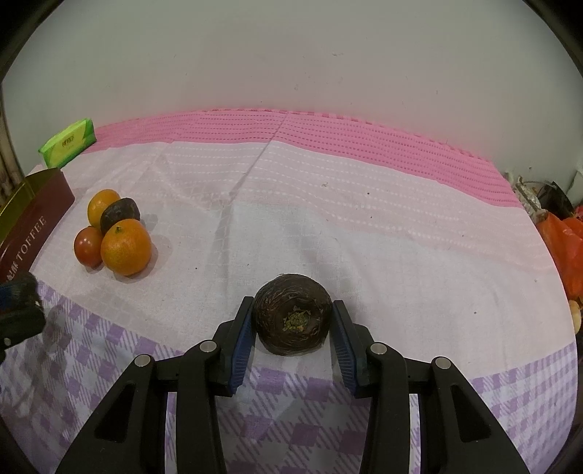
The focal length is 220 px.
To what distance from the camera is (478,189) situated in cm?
26.4

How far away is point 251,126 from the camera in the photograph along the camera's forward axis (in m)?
0.301

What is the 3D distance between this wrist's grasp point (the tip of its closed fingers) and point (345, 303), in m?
0.032

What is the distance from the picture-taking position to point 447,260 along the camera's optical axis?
0.536 ft

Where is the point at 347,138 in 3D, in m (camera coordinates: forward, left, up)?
(0.296, -0.080, 0.159)

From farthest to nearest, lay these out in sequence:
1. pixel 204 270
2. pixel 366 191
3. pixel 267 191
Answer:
pixel 366 191 → pixel 267 191 → pixel 204 270

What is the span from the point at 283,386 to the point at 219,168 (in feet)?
0.677

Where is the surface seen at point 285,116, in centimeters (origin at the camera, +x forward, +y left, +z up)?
(33.3, 1.3, 22.1)

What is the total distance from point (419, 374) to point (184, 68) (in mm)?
515

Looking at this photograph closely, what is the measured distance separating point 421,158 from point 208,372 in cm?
37.0

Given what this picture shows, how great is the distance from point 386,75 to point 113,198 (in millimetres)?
428

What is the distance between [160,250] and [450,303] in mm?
223

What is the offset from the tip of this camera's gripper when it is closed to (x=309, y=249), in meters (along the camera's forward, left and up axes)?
(0.029, -0.011, 0.035)

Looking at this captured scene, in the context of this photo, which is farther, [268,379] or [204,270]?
[204,270]

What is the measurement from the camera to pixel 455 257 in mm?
166

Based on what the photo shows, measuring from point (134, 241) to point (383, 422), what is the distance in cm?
15.6

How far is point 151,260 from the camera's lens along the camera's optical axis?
0.140 m

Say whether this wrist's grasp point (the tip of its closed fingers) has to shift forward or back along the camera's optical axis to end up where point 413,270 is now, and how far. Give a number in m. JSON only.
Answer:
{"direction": "forward", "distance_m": 0.025}

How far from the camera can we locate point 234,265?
0.141 m

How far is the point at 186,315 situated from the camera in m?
0.119

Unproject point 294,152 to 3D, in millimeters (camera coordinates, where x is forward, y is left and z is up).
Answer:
(248, -2, 112)

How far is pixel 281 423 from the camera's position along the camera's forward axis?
0.085 m

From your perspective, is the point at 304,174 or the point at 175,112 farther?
the point at 175,112

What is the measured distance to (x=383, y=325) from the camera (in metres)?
0.126

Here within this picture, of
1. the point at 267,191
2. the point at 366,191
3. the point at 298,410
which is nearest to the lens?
the point at 298,410

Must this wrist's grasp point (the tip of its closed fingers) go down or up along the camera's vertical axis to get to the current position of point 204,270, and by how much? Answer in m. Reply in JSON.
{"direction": "up", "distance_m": 0.021}
